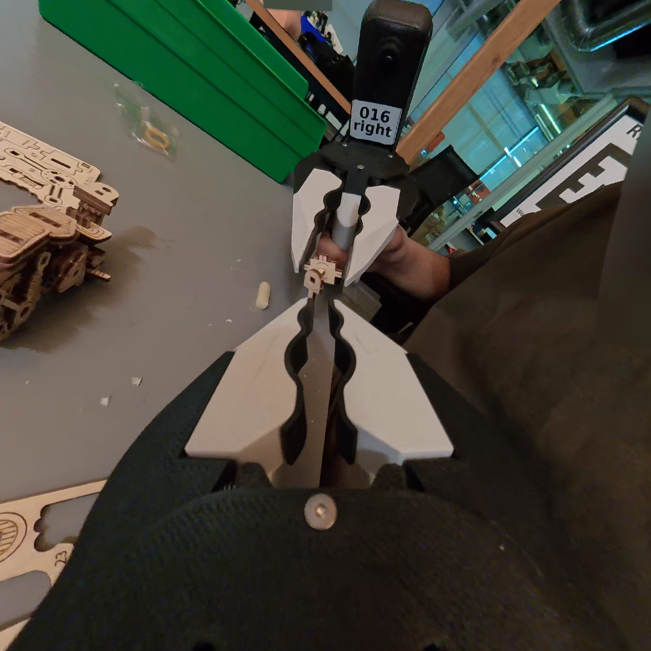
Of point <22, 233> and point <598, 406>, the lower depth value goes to point <22, 233>.
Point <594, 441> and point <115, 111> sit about 17.6in from each other.
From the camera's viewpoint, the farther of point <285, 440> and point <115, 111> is point <115, 111>.
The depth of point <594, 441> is 6.3in.
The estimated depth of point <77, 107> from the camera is 8.7in.
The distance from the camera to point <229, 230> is 10.3in.
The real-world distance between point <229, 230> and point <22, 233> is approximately 6.9in.
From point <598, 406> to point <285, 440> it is 8.0in.
